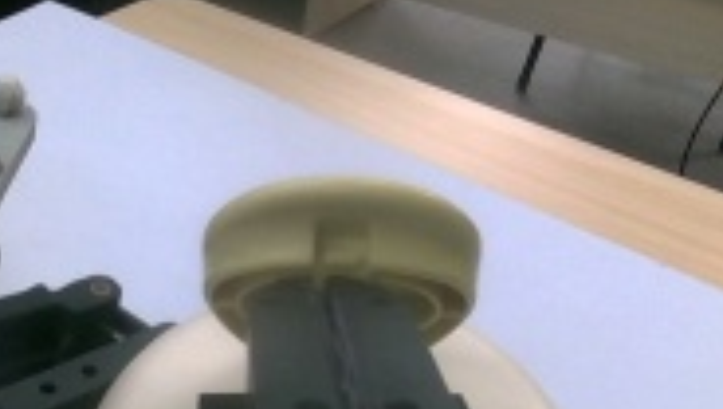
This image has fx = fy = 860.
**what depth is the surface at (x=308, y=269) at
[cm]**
10.2

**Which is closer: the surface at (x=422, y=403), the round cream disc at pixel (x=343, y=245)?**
surface at (x=422, y=403)

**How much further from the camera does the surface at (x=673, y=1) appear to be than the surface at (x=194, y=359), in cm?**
126.9

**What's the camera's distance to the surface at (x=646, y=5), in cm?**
143.7

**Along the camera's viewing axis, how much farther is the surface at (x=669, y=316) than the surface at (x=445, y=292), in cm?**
22.5

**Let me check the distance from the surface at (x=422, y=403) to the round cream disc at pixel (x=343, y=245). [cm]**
3.1

